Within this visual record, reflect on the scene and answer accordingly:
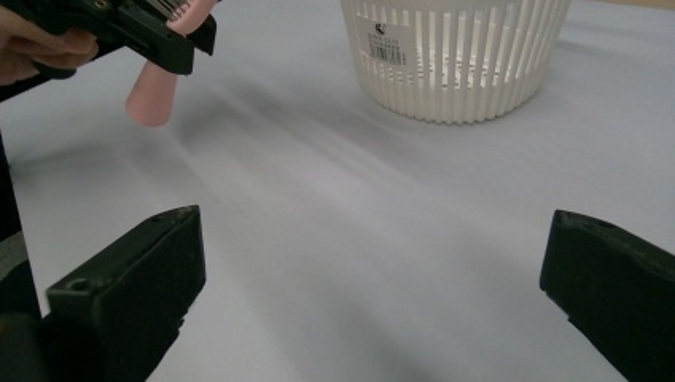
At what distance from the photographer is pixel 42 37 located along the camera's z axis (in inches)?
7.77

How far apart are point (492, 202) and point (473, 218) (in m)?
0.016

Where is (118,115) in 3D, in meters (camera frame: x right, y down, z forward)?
(-0.228, -0.079, 0.359)

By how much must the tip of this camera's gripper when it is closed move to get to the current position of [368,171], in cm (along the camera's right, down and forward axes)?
(1.3, -2.0, 12.2)

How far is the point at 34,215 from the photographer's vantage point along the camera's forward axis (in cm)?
27.5

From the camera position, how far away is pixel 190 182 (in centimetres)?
26.5

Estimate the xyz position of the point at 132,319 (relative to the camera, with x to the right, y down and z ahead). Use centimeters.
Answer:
(-3.6, 2.3, 6.1)

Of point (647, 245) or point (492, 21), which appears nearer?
point (647, 245)

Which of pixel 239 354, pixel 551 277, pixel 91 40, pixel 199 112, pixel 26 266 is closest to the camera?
pixel 551 277

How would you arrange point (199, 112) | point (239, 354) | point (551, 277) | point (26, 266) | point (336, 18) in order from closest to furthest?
point (551, 277)
point (239, 354)
point (26, 266)
point (199, 112)
point (336, 18)

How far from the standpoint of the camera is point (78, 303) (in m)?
0.053

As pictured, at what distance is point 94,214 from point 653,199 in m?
0.361

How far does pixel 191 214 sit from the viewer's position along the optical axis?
0.082 m

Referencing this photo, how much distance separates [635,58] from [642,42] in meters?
0.024

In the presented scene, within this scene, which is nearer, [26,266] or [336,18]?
[26,266]

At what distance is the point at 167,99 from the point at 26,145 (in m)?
0.229

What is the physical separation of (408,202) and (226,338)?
4.93 inches

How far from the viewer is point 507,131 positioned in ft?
0.768

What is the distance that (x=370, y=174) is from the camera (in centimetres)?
23.2

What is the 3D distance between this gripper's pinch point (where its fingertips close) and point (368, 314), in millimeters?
79

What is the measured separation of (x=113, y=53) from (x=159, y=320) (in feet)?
1.787

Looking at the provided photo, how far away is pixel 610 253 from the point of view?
70 mm

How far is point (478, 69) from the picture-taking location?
0.686ft

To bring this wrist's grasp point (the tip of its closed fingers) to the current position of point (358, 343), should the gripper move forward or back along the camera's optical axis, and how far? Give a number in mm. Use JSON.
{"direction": "forward", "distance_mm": 49}

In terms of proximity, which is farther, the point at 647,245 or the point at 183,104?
the point at 183,104

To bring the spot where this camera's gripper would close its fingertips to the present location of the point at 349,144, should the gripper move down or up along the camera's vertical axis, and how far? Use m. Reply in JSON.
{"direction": "up", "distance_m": 0.041}

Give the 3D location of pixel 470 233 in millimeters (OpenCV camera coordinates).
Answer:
(73, 23, 188)
